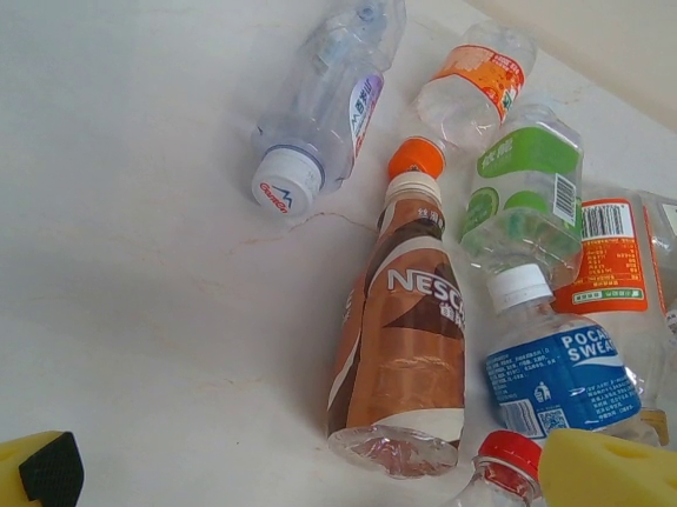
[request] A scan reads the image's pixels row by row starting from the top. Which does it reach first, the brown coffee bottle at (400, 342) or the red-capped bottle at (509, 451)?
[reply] The brown coffee bottle.
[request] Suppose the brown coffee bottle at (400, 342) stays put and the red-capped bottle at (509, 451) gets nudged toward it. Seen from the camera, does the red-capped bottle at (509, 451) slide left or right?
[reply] Left.
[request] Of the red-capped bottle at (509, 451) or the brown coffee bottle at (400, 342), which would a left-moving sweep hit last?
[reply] The brown coffee bottle.
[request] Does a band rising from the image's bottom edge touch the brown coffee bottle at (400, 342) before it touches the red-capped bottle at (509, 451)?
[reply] No.
